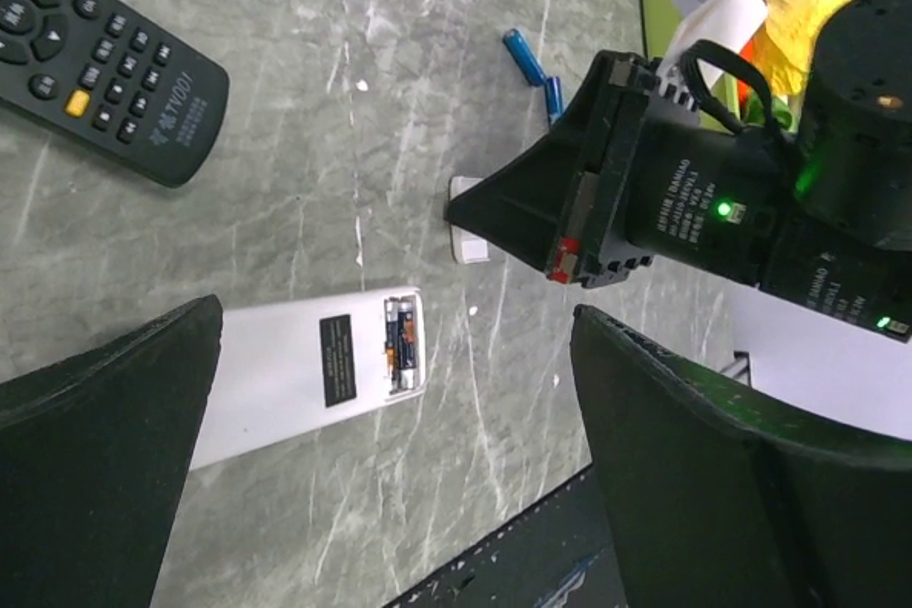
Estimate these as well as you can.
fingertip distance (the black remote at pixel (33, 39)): 13 cm.
